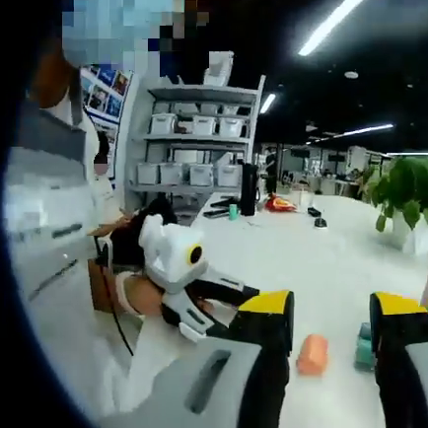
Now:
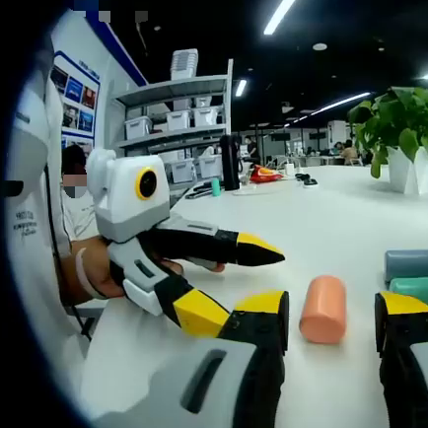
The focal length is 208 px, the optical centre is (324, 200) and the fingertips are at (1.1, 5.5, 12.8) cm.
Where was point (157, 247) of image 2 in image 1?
[195, 291]
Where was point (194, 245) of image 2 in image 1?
[225, 293]
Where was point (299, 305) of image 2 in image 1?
[297, 348]
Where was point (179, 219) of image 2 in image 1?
[214, 272]
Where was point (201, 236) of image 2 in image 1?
[231, 290]
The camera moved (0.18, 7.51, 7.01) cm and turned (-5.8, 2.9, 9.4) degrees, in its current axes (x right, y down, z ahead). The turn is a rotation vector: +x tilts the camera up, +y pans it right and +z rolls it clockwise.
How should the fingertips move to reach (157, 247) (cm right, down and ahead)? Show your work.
Same point in image 1: (195, 291)
Lens distortion: too large to triangulate
Depth by eye ≈ 14.6 cm
Right of the camera ≈ -15.9 cm
Down from the camera ≈ 4.4 cm
Offset = (right, down, depth) − fingertips = (-15.9, 4.4, 14.6) − (1.1, 5.5, 12.8) = (-17.0, -1.1, 1.8) cm
Would closing now pinch that exact spot? no
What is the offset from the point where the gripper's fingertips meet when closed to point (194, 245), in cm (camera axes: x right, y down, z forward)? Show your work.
Same point in image 1: (225, 293)
Lens distortion: too large to triangulate
Depth by eye ≈ 16.3 cm
Right of the camera ≈ -12.1 cm
Down from the camera ≈ 4.2 cm
Offset = (right, down, depth) − fingertips = (-12.1, 4.2, 16.3) − (1.1, 5.5, 12.8) = (-13.2, -1.3, 3.5) cm
Would closing now pinch that exact spot? no
